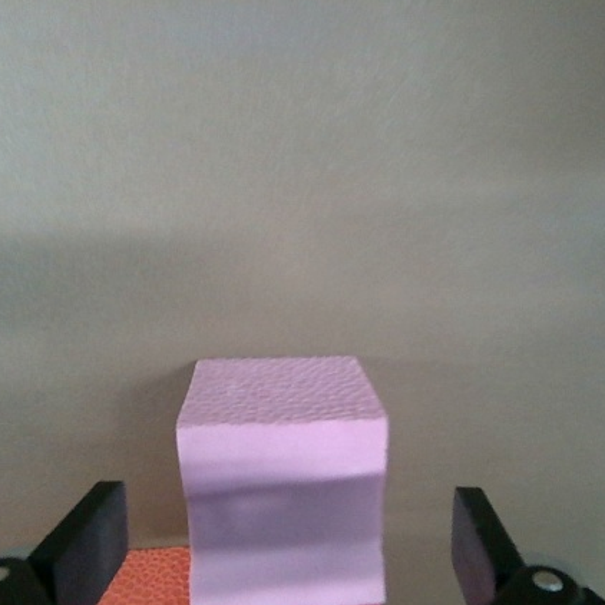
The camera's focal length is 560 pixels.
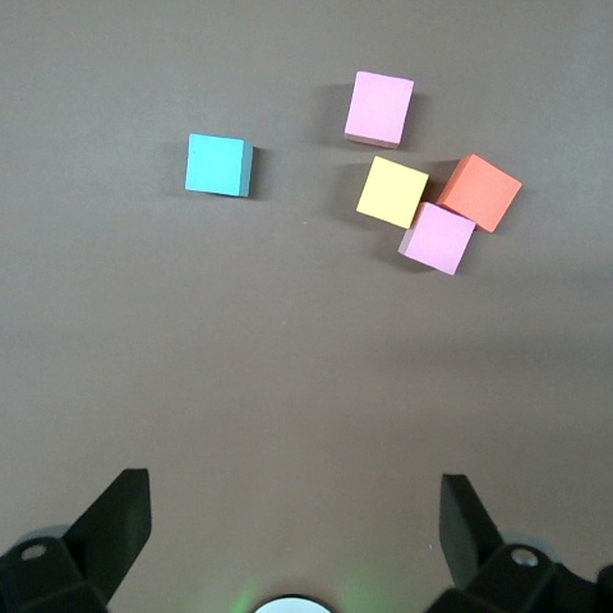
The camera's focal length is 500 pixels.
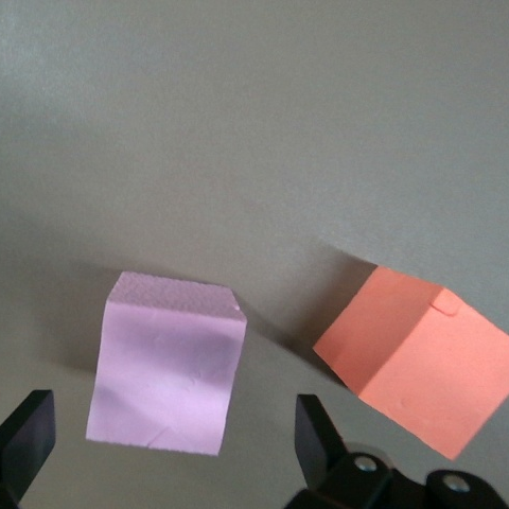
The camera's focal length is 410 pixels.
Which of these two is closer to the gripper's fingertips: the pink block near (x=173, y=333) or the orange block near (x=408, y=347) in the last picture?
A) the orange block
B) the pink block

B) the pink block

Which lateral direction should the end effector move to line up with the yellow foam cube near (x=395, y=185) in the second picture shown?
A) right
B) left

A) right

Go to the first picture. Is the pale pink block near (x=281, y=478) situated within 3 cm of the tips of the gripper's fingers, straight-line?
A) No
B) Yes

B) Yes

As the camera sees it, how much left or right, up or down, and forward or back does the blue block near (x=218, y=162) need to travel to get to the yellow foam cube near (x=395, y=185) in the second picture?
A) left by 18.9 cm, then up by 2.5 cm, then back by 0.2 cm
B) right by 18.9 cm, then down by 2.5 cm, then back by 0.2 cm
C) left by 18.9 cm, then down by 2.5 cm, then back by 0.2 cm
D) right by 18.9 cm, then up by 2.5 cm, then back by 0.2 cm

B) right by 18.9 cm, then down by 2.5 cm, then back by 0.2 cm

